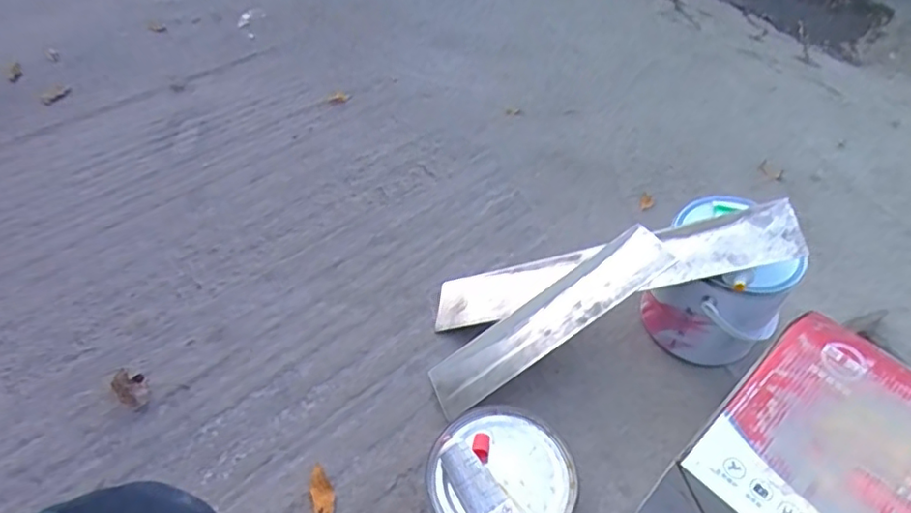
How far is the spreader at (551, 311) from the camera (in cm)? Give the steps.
Edge pixels: (437, 399), (659, 240)
Physical size ≈ 34.4 cm
Size in pixels = √((659 - 437)² + (399 - 240)²) = 273 px
Focal length ≈ 580 px
Distance = focal length · physical size / size in pixels = 580 · 34.4 / 273 = 73.1 cm
